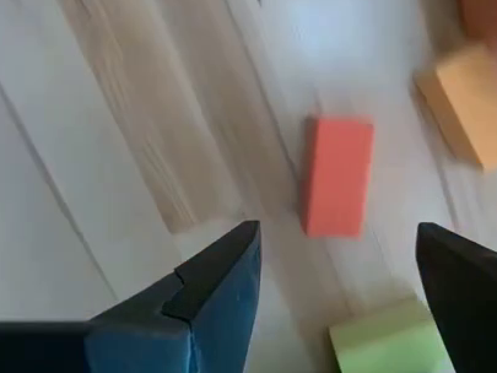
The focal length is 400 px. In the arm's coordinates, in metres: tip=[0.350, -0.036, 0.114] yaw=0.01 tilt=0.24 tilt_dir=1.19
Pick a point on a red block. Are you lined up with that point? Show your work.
Red block: pixel (336, 177)
Going straight down, the gripper lands at: (309, 184)
Gap right in the image: about 0.013 m
Gap up in the image: about 0.003 m
Image right, in the arm's axes = (cos(yaw), sin(yaw)) = (cos(0.01), sin(0.01)) = (1.000, 0.010)
Image up, in the arm's axes = (-sin(yaw), cos(yaw)) = (-0.010, 1.000)
Move = gap right * image right + gap up * image up = 0.013 * (1.000, 0.010) + 0.003 * (-0.010, 1.000) = (0.013, 0.003) m
Goal = tip + move = (0.350, -0.036) + (0.013, 0.003) = (0.363, -0.033) m
Length of the move = sqrt(0.013^2 + 0.003^2) = 0.013 m
Lined up (within 0.02 m)? 0.013 < 0.02, so yes
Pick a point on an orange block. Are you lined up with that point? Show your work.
Orange block: pixel (473, 107)
Going straight down, the gripper lands at: (309, 184)
Gap right in the image: about 0.081 m
Gap up in the image: about 0.037 m
Image right, in the arm's axes = (cos(yaw), sin(yaw)) = (cos(0.01), sin(0.01)) = (1.000, 0.010)
Image up, in the arm's axes = (-sin(yaw), cos(yaw)) = (-0.010, 1.000)
Move = gap right * image right + gap up * image up = 0.081 * (1.000, 0.010) + 0.037 * (-0.010, 1.000) = (0.081, 0.038) m
Goal = tip + move = (0.350, -0.036) + (0.081, 0.038) = (0.431, 0.002) m
Length of the move = sqrt(0.081^2 + 0.038^2) = 0.089 m
Lined up (within 0.02 m)? 0.089 >= 0.02, so no
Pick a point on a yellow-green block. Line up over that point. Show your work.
Yellow-green block: pixel (392, 346)
Going straight down, the gripper lands at: (309, 184)
Gap right in the image: about 0.047 m
Gap up in the image: about -0.093 m
Image right, in the arm's axes = (cos(yaw), sin(yaw)) = (cos(0.01), sin(0.01)) = (1.000, 0.010)
Image up, in the arm's axes = (-sin(yaw), cos(yaw)) = (-0.010, 1.000)
Move = gap right * image right + gap up * image up = 0.047 * (1.000, 0.010) + (-0.093) * (-0.010, 1.000) = (0.048, -0.093) m
Goal = tip + move = (0.350, -0.036) + (0.048, -0.093) = (0.398, -0.129) m
Length of the move = sqrt(0.048^2 + (-0.093)^2) = 0.105 m
Lined up before the move (within 0.02 m)? 0.105 >= 0.02, so no
